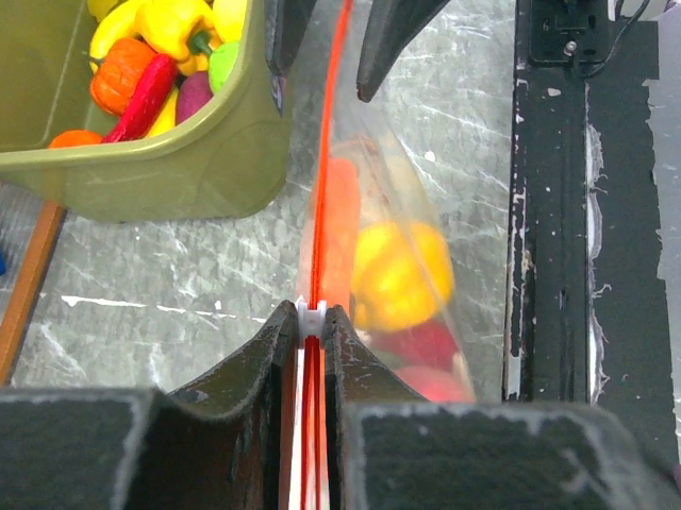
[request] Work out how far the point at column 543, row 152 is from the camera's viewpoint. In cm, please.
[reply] 41.5cm
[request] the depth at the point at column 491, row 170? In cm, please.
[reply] 42.0cm
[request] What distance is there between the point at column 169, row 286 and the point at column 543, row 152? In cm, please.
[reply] 37.1cm
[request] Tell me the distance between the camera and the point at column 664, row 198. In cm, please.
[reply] 38.0cm
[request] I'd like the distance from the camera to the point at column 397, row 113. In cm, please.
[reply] 45.8cm
